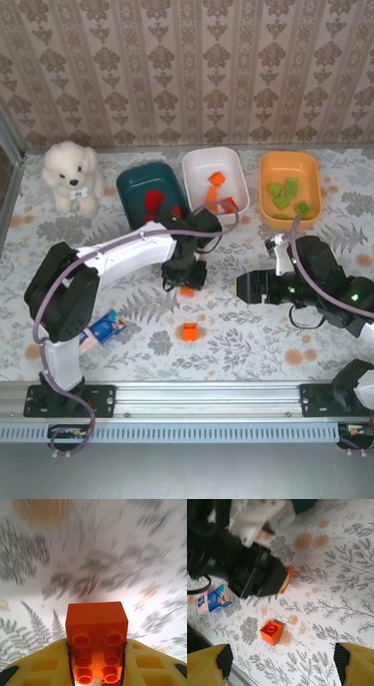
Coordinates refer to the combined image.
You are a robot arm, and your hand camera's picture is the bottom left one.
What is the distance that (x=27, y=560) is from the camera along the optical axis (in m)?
0.117

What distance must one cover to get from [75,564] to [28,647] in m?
0.096

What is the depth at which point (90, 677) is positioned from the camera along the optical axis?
0.090 metres

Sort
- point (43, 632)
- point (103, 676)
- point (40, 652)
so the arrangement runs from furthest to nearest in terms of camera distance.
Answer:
point (43, 632), point (103, 676), point (40, 652)

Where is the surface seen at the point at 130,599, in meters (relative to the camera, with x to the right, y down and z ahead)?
(0.033, 0.006, 0.134)

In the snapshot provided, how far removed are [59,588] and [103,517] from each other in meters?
0.064

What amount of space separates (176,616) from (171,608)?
0.47 inches

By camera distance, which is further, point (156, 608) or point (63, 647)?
point (156, 608)

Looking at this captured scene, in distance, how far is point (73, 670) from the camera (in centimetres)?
8.8

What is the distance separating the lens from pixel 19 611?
134 mm

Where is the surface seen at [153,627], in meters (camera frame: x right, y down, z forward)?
(0.058, 0.034, 0.147)

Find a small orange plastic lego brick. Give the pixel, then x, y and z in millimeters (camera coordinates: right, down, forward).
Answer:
(97, 636), at (2, 23, 80)

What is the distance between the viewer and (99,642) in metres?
0.082

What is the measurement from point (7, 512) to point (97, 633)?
0.101 meters

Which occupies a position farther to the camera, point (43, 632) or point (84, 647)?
point (43, 632)

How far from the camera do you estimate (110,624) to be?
0.079 meters

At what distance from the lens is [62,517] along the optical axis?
0.350 ft

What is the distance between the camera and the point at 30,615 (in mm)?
136
